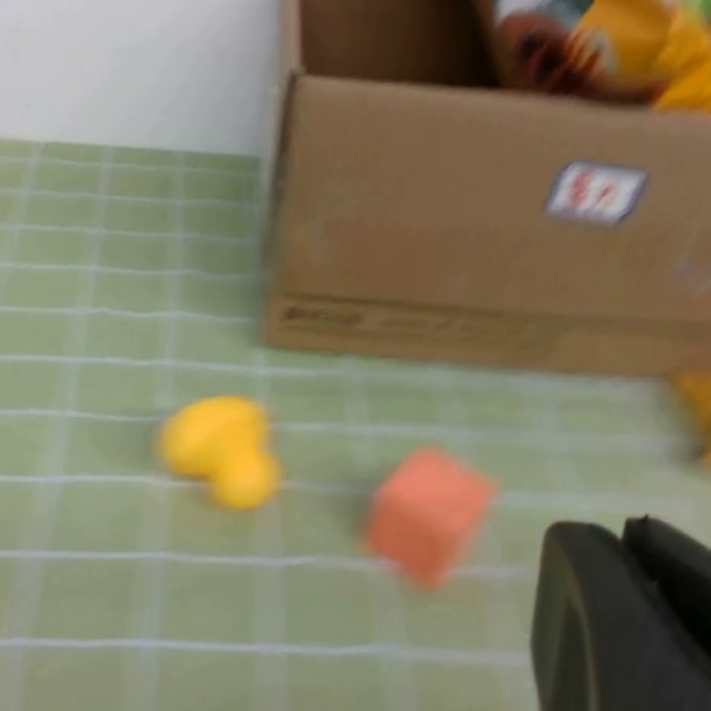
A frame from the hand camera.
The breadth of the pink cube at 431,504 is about 1.6 inches.
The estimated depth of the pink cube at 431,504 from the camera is 14.8 inches.
